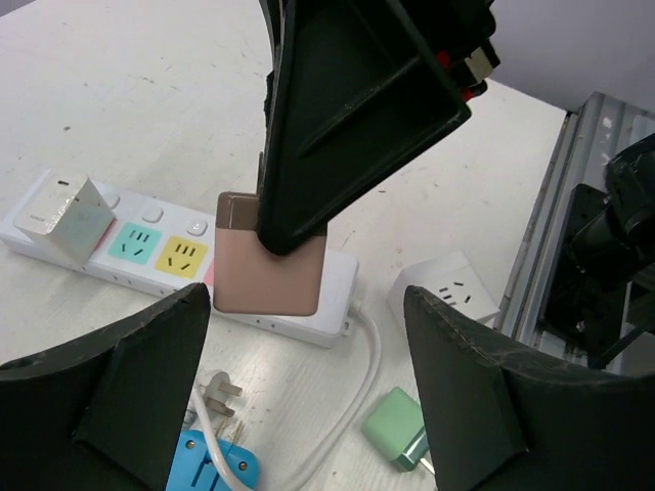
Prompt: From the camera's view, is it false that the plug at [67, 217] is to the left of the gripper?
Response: no

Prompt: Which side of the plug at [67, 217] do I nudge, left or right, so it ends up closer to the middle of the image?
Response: left

